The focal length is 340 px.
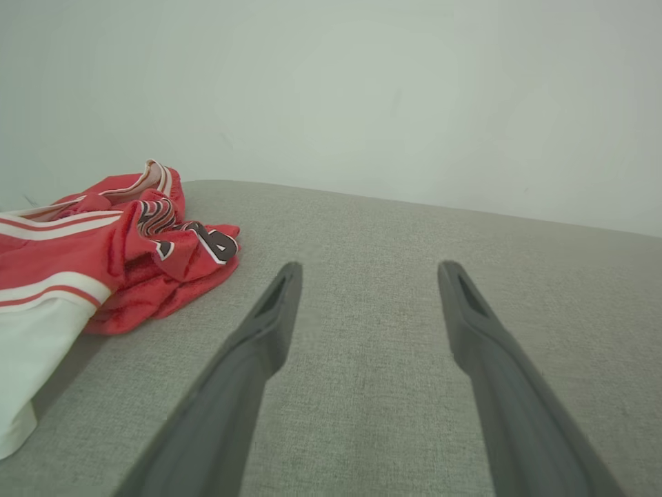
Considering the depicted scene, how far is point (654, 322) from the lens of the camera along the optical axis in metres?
0.26

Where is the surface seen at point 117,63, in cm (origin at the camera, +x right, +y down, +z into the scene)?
(-37.8, -32.9, 62.7)

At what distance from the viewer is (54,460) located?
0.591 ft

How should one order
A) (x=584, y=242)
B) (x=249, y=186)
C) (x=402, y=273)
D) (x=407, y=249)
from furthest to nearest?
(x=249, y=186) > (x=584, y=242) > (x=407, y=249) > (x=402, y=273)

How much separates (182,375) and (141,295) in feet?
0.22

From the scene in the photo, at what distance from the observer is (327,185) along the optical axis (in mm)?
669

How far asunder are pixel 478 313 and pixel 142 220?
23.4 cm

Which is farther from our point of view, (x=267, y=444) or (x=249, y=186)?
(x=249, y=186)

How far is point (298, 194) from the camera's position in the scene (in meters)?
0.49

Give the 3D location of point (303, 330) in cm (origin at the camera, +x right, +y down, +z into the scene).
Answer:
(-2.0, 6.1, 24.7)

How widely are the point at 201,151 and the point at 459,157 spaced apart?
49.7cm

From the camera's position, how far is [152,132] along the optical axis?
0.68m

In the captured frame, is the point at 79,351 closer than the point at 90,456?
No

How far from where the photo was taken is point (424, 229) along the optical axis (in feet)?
1.28

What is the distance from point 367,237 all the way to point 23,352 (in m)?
0.28

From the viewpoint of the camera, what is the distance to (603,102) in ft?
1.71

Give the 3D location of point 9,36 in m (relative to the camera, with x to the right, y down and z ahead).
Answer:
(-0.582, -0.385, 0.634)

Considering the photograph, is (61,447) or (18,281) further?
(18,281)

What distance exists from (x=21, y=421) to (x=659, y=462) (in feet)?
1.21

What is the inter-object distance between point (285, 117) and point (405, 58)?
232 millimetres

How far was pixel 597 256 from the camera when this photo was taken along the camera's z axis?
36.6 centimetres

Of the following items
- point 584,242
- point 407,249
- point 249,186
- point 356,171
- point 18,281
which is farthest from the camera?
point 356,171

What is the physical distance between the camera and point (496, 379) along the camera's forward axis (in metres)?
0.07
